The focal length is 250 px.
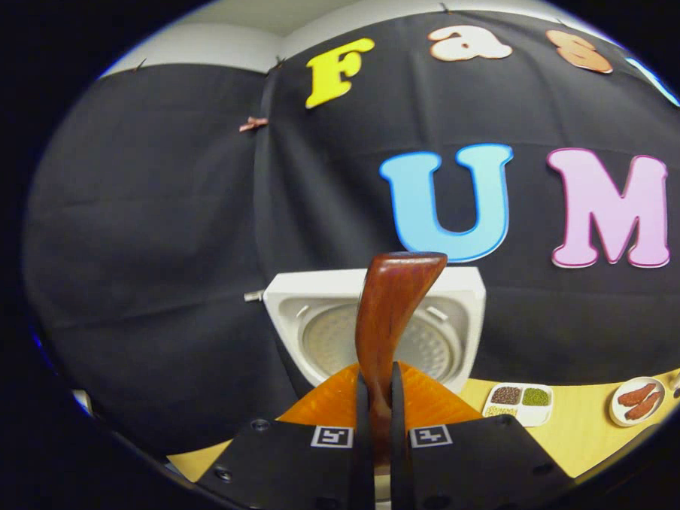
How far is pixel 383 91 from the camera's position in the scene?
537 millimetres

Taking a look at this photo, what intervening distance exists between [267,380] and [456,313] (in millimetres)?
1000

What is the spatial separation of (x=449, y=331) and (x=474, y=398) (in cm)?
40.3

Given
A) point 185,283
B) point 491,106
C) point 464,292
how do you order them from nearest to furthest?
point 464,292 → point 491,106 → point 185,283

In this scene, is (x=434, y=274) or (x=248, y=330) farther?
(x=248, y=330)

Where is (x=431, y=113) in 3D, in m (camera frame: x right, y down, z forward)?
(0.217, -0.418, 0.486)

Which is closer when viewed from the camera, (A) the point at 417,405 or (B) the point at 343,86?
(A) the point at 417,405

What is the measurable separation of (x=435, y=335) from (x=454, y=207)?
0.407 meters

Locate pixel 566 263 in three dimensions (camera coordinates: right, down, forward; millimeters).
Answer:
(508, 23, 365)

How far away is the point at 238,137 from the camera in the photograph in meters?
0.804

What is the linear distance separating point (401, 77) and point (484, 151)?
1.170ft

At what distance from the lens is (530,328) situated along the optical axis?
439 mm

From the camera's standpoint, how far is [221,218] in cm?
82.4

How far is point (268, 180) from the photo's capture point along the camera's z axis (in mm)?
778

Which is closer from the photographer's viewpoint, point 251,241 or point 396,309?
point 396,309

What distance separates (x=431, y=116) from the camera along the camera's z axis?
488mm

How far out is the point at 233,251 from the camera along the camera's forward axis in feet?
2.902

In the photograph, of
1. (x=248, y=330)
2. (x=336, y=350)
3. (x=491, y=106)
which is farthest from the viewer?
(x=248, y=330)

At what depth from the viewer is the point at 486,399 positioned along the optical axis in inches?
15.29

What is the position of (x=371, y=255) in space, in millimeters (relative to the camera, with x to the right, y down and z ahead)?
(86, 1, 659)

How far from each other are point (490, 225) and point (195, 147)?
103.3cm

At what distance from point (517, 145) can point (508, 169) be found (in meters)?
0.077

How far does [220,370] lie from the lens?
2.532 feet
